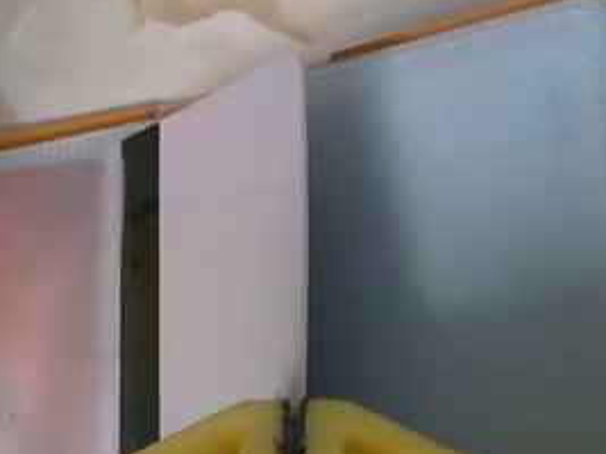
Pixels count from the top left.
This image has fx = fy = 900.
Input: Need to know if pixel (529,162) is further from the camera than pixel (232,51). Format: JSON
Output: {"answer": false}
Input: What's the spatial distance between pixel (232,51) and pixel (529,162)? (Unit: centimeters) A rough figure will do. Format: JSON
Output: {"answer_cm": 6}
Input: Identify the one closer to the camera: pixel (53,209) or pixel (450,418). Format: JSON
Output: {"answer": "pixel (450,418)"}
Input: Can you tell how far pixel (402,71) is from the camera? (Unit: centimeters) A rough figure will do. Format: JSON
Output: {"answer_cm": 12}
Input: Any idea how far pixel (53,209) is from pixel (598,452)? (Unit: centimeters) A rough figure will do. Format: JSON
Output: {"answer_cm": 9}
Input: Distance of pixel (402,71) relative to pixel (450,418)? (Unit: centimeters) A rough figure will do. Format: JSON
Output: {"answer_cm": 4}
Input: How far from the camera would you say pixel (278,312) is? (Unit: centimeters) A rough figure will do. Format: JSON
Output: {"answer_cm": 11}
